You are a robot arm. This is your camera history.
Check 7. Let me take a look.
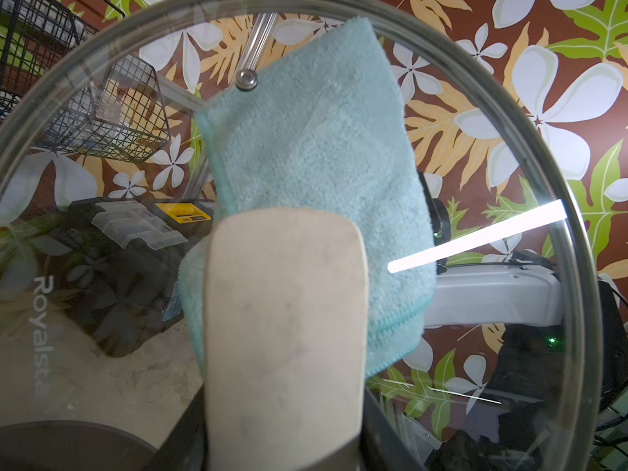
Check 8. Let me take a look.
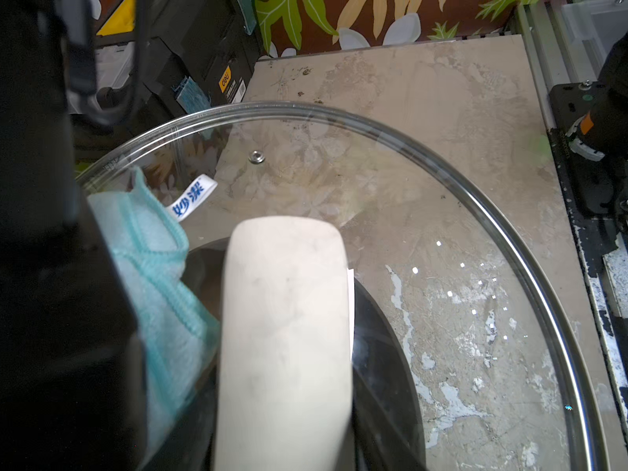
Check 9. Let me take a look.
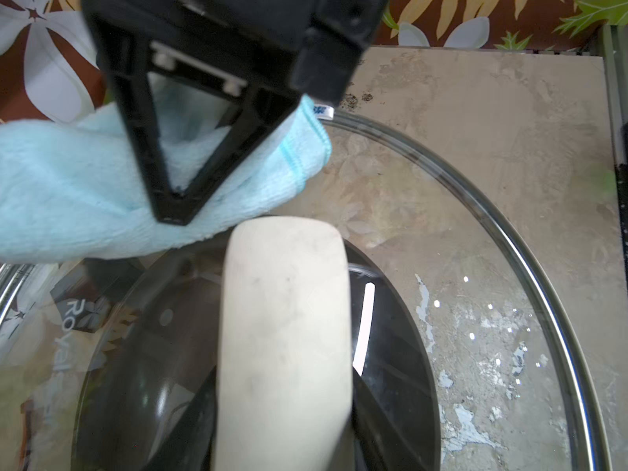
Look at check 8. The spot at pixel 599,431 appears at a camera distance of 5.1 inches.
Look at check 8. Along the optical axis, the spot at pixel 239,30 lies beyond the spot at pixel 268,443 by 16.1 inches.
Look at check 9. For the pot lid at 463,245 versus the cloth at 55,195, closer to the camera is the cloth.
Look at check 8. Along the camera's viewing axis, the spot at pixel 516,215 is 14.0 inches out.
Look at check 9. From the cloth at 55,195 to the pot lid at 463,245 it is 15.1 inches.
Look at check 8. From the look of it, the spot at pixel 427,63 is 19.4 inches from the camera.
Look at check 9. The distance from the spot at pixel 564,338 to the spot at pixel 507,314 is 7.4 inches.
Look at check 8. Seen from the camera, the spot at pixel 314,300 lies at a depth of 3.0 inches.
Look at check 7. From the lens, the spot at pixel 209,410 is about 2.4 inches away.
